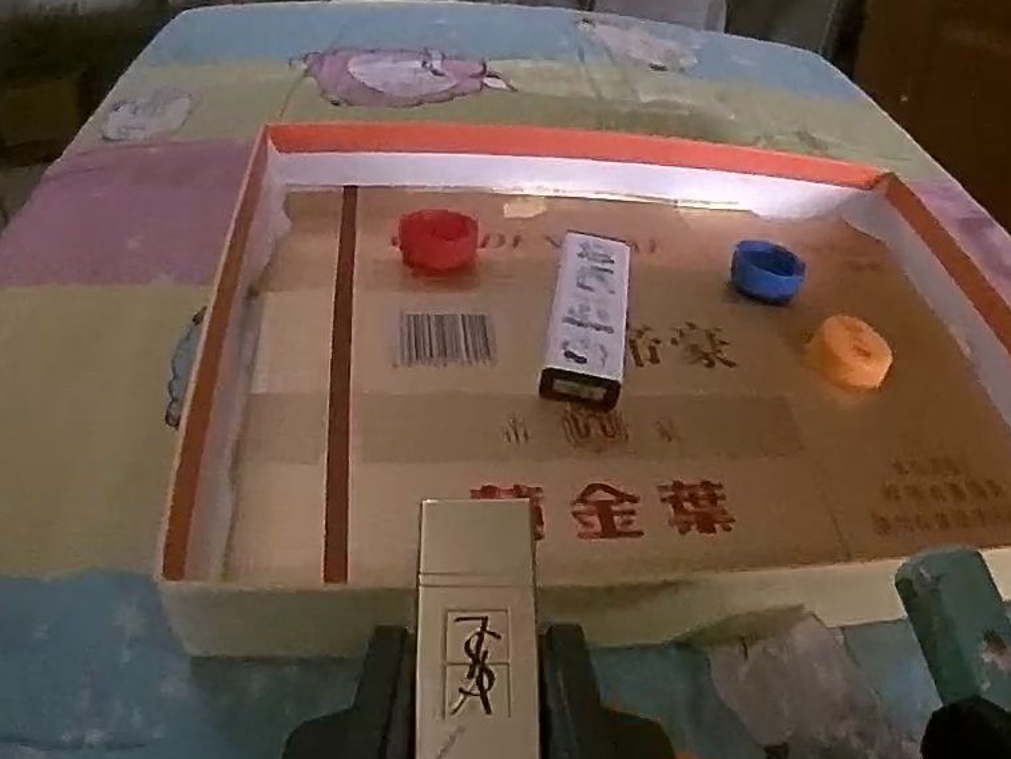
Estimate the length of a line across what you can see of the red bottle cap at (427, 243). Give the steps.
True size ≈ 3.1 cm
Edge pixels: (396, 243), (479, 243)
Size in pixels = 479 - 396 = 83 px
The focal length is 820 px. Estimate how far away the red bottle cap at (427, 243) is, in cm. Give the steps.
Distance from the camera = focal length · true size / size in pixels = 820 · 3.1 / 83 = 30.6 cm
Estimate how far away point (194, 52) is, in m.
0.475
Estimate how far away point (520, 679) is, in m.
0.110
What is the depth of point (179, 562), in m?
0.176
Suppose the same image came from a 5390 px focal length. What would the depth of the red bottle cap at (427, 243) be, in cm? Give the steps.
Distance from the camera = focal length · true size / size in pixels = 5390 · 3.1 / 83 = 201.3 cm
